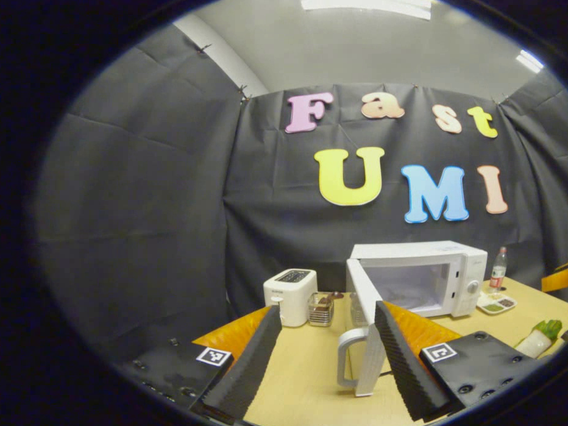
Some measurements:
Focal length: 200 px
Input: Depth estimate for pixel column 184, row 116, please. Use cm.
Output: Around 78.0 centimeters
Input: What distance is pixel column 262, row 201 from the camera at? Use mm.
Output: Around 1003 millimeters
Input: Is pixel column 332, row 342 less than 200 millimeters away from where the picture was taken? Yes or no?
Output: No
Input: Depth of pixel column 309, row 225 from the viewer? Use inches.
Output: Around 35.9 inches
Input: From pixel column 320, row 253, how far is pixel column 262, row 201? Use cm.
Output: Around 41.9 centimeters
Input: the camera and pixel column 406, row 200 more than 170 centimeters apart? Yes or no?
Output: No
